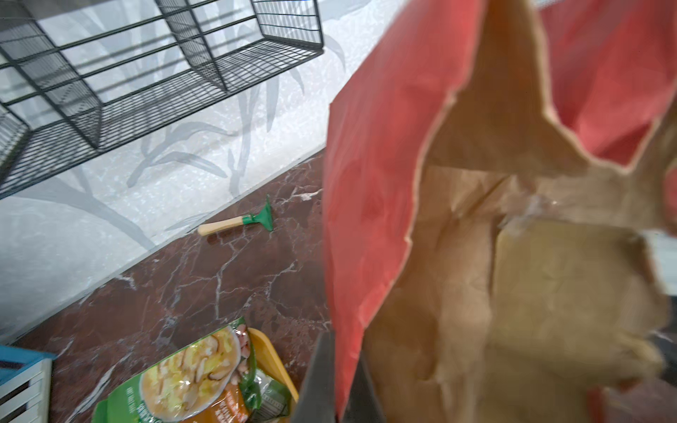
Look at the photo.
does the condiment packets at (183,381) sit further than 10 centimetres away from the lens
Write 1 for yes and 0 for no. 1
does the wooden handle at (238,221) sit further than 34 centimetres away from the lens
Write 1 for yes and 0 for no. 1
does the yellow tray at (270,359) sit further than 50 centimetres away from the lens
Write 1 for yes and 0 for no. 0
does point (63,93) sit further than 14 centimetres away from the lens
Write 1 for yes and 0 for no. 1
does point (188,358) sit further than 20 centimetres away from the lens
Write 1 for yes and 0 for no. 1
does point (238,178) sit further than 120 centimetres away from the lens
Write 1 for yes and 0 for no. 0
